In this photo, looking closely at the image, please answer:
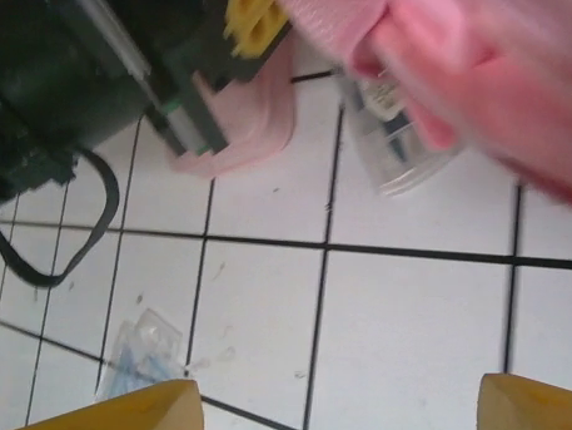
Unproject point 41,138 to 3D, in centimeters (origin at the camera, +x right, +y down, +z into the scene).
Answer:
(-7.8, -2.5, 16.6)

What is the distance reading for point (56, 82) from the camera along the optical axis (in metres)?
0.160

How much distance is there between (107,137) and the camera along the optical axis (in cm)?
18.2

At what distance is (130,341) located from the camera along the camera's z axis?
1.205 feet

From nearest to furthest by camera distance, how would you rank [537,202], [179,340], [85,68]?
1. [85,68]
2. [537,202]
3. [179,340]

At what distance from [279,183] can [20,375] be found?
0.336 meters

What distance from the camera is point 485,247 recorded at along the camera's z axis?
0.211 metres

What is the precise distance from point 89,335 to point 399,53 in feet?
1.129

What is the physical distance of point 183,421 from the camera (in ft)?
0.279

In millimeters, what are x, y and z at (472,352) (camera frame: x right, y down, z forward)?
(81, 60, 207)

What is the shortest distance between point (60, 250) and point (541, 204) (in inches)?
15.84

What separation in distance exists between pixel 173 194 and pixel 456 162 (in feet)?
0.692

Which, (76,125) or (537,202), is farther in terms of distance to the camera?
(537,202)

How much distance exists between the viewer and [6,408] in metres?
0.474

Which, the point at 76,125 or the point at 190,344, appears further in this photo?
the point at 190,344

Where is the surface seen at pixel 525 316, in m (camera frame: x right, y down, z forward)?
(0.099, 0.042, 0.196)

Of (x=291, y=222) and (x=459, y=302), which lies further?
(x=291, y=222)

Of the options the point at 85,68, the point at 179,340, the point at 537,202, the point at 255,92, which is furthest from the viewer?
the point at 179,340

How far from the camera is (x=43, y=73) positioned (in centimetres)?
15.8

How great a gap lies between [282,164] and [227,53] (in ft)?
0.410

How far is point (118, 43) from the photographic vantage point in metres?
0.149

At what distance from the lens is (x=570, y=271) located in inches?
7.38

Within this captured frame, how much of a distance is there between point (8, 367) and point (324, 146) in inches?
15.61
